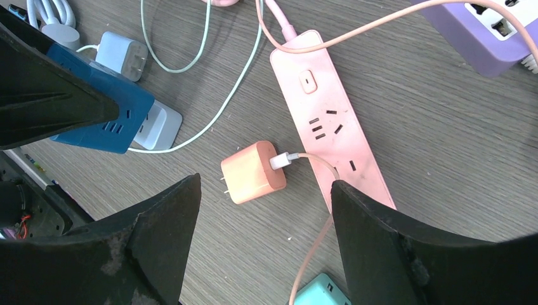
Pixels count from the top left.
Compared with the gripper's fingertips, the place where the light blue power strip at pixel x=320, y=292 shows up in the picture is lower.
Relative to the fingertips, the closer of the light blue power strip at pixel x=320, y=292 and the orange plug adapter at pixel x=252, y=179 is the orange plug adapter.
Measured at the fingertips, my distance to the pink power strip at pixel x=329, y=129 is 8 cm.
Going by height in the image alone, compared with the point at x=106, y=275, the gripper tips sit higher.
